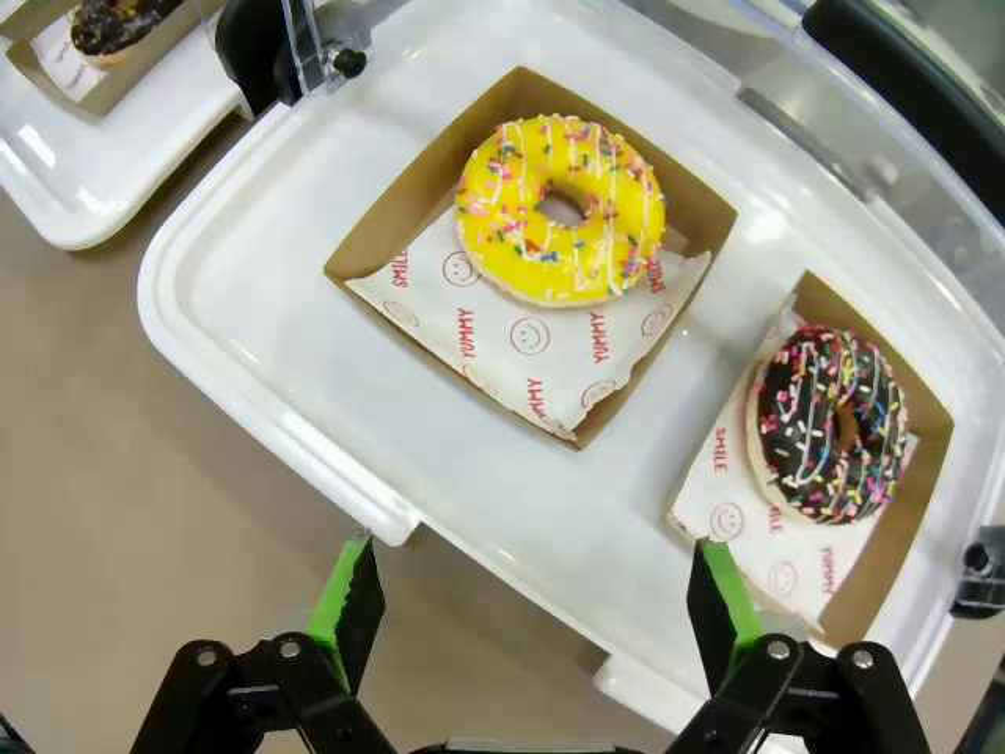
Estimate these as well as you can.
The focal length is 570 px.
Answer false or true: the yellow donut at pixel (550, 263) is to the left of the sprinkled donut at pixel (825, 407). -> true
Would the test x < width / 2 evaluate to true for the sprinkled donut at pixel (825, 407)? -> no
